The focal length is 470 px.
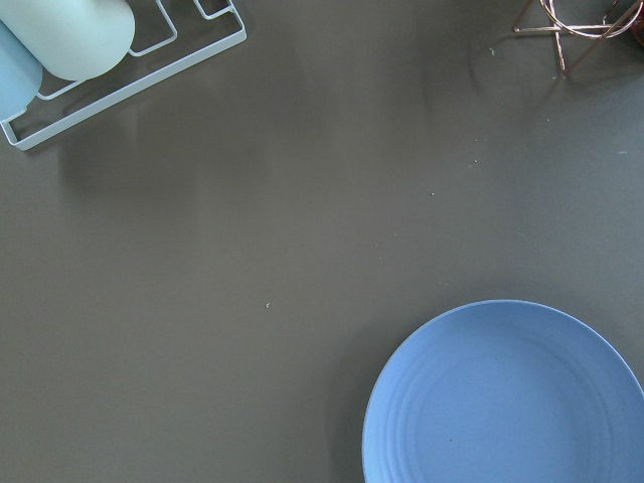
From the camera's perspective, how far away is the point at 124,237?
401 millimetres

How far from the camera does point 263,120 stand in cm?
41.8

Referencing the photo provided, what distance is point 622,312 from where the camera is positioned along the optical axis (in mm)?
397

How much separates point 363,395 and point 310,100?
261 mm

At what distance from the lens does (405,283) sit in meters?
0.40

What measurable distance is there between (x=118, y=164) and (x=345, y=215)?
204mm

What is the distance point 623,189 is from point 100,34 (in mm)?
436

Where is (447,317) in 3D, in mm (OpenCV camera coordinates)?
(99, 58, 373)

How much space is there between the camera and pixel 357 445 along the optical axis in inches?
14.91

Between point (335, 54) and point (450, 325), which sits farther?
point (335, 54)

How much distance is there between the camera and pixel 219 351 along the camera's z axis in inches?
15.27

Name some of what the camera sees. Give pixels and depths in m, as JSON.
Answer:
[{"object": "blue-grey plate", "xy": [503, 397], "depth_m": 0.383}]

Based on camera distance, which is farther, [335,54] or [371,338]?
[335,54]

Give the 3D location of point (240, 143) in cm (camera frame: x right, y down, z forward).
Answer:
(-7.2, -8.9, 41.4)

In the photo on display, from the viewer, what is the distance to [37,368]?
38.4 cm

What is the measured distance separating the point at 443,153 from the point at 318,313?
0.18 m

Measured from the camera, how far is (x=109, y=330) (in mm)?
389

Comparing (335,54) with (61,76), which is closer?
(61,76)
